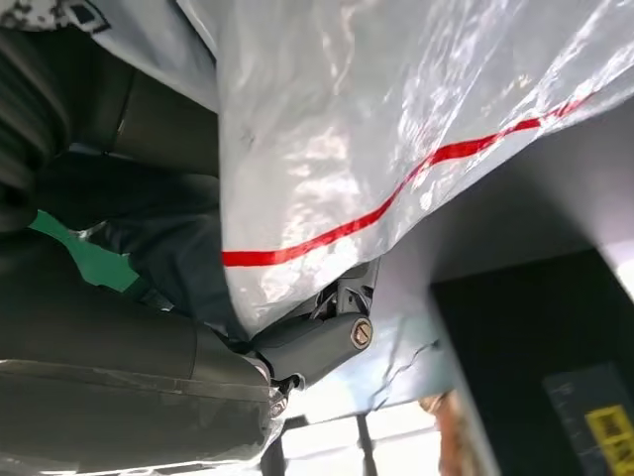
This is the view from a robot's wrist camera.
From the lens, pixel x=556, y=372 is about 29.0 cm away.
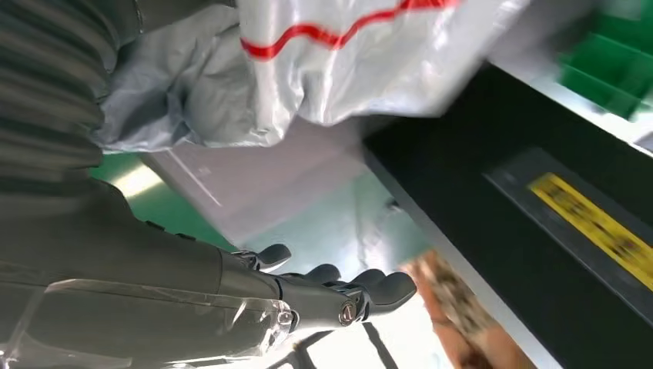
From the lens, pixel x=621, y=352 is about 16.2 cm away.
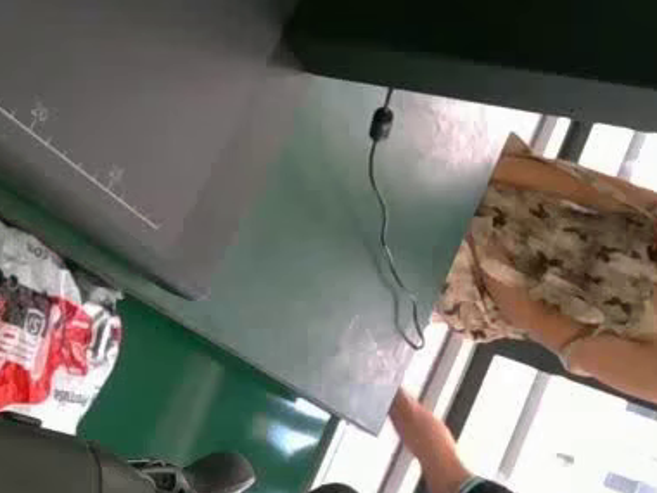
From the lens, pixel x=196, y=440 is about 52.3 cm away.
